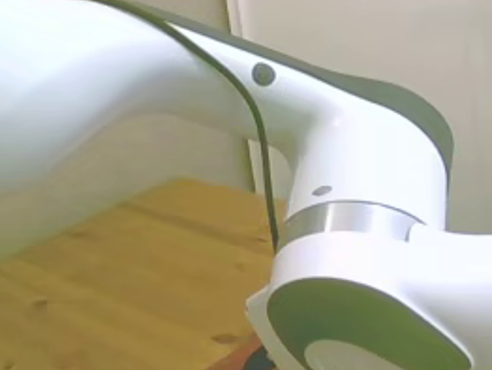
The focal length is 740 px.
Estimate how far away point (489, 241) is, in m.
0.39
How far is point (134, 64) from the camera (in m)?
0.38
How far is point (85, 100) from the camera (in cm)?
34.9
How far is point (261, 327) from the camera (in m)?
0.56
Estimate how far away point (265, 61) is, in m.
0.43
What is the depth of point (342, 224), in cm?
38.5
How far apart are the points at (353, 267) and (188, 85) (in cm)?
13.8
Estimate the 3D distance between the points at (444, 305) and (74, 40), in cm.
22.4
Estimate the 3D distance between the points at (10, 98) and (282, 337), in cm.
18.6
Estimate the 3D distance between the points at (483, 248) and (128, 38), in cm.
21.3
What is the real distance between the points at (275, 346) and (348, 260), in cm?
21.4
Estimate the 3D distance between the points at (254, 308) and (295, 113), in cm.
19.3
